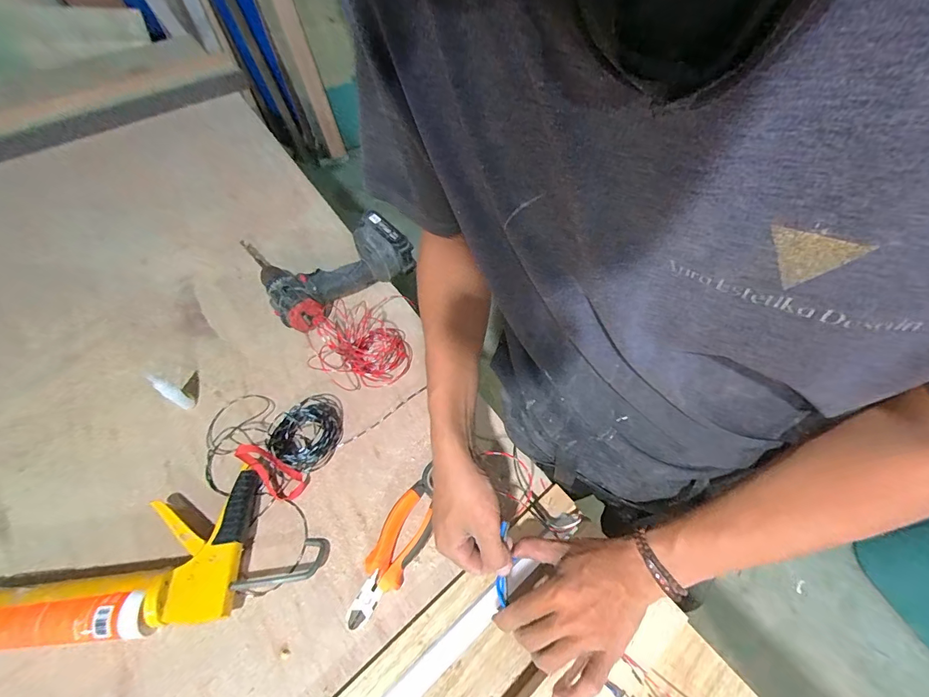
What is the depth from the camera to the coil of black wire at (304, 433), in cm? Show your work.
Edges: (337, 398), (284, 463)
Physical size across the line of sight ≈ 11.2 cm
Apparent size = sqrt((337 - 284)^2 + (463 - 398)^2) = 84 px
Focal length ≈ 400 px
Depth = focal length * physical size / apparent size = 400 * 11.2 / 84 = 53.3 cm
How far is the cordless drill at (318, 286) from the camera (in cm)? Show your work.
Edges: (269, 304), (407, 239)
Physical size across the line of sight ≈ 26.5 cm
Apparent size = sqrt((407 - 269)^2 + (304 - 239)^2) = 153 px
Depth = focal length * physical size / apparent size = 400 * 26.5 / 153 = 69.3 cm
